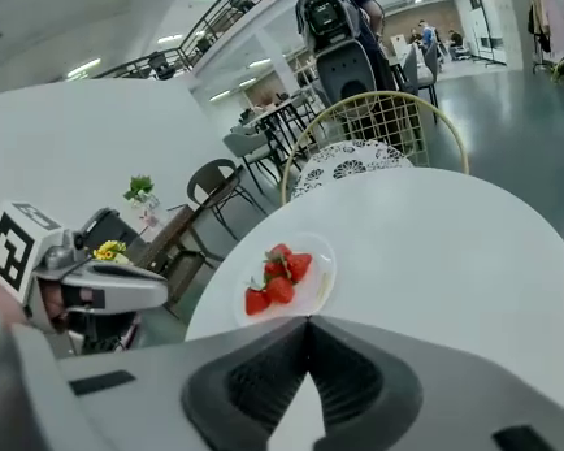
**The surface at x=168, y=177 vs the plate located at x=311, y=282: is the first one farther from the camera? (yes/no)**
Yes.

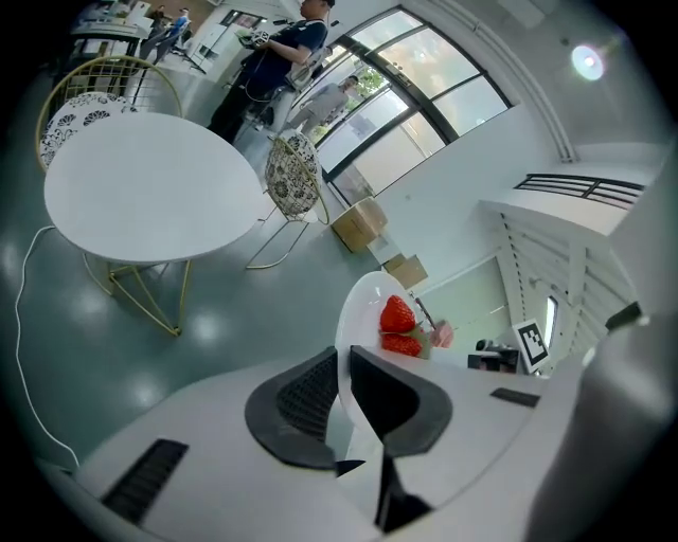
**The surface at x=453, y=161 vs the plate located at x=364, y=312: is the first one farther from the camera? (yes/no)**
Yes.

